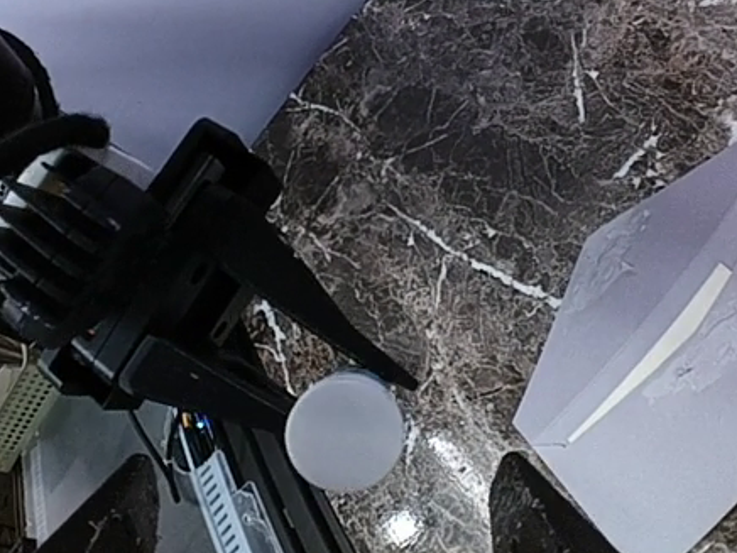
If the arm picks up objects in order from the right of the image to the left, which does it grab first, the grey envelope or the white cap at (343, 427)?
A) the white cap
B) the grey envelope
B
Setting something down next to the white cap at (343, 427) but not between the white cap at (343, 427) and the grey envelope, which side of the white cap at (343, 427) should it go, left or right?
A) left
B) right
A
